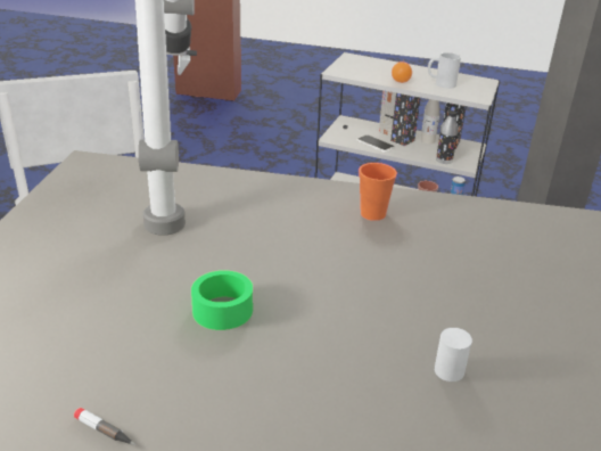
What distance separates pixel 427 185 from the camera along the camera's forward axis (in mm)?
2690

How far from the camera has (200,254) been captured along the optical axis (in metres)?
1.285

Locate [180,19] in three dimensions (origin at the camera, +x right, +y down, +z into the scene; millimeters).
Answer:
(-230, -399, 1338)

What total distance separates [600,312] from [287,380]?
591mm

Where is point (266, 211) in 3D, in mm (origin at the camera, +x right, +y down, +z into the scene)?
(-69, -30, 1428)

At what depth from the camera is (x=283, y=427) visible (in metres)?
0.936

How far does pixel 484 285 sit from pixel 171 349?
573 millimetres

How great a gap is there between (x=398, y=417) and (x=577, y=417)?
27.1 cm

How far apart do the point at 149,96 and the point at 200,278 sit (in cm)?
34.1

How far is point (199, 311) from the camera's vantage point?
109.9cm

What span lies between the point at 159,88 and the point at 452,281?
0.635m

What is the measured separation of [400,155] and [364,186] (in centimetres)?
118.2

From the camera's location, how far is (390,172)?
140.0 cm

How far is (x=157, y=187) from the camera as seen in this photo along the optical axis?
1295 mm

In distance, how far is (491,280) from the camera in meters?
1.241

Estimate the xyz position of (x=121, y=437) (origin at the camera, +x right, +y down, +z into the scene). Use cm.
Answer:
(-23.3, 27.8, 90.6)

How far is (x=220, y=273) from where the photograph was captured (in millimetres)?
1155

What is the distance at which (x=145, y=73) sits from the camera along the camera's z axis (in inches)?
47.59
